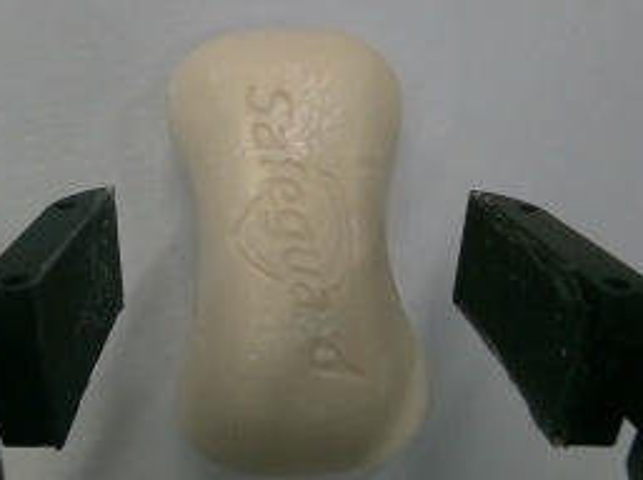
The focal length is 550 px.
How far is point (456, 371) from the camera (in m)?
0.131
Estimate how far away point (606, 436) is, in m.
0.078
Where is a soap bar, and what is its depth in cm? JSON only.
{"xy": [301, 383], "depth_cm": 9.9}
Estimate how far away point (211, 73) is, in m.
0.108
